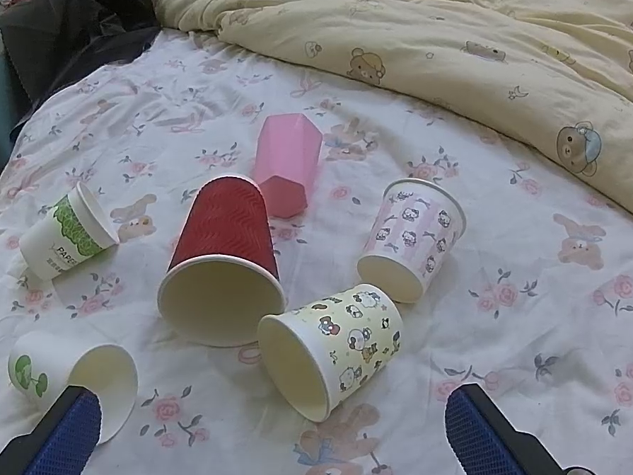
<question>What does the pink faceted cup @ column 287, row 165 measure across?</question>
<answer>0.059 m</answer>
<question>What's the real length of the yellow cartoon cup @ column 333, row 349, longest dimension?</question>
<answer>0.091 m</answer>
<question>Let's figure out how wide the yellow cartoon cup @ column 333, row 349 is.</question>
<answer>0.058 m</answer>
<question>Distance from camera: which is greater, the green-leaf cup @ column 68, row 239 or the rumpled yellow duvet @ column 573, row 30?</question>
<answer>The rumpled yellow duvet</answer>
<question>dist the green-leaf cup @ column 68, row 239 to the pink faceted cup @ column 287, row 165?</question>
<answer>0.211 m</answer>
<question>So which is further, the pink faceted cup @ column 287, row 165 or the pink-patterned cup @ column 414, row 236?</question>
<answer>The pink faceted cup</answer>
